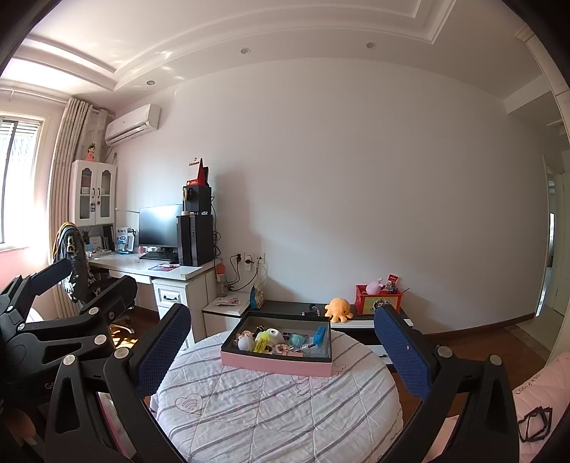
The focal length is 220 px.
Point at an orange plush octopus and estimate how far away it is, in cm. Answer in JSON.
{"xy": [339, 307], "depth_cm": 139.8}
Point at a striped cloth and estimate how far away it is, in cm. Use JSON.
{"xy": [218, 414], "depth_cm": 33.1}
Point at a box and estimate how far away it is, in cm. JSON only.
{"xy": [319, 365], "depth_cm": 46.6}
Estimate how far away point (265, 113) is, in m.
1.643
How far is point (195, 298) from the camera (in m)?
1.401
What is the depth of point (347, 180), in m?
1.596
